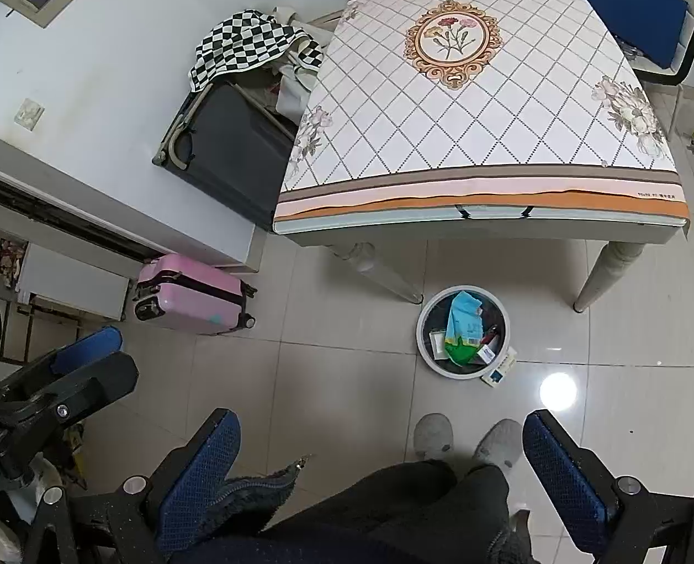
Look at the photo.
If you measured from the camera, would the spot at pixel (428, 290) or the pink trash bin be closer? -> Not in frame.
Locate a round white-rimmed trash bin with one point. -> (422, 331)
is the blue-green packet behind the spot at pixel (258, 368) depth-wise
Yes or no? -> No.
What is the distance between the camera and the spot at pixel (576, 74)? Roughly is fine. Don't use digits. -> Four hundred forty-one millimetres.
